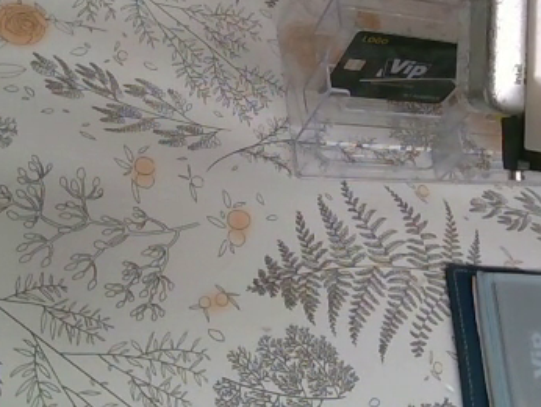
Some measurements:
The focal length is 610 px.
jaw tips to the black card at x=383, y=66 forward along the approach axis: 10 inches.
L/R of the black card at x=383, y=66 w.r.t. gripper: Right.
